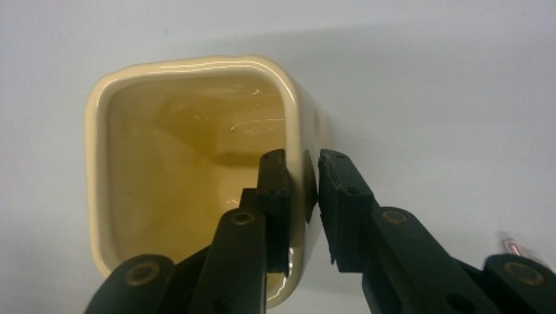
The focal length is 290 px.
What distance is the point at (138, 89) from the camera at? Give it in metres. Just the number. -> 0.103
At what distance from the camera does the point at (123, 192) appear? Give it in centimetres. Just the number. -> 10.9
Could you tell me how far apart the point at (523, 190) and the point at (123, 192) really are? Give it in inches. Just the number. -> 8.1
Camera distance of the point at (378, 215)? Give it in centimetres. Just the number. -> 7.1
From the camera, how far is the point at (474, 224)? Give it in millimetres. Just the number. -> 169
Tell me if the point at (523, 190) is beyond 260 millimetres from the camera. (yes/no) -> no
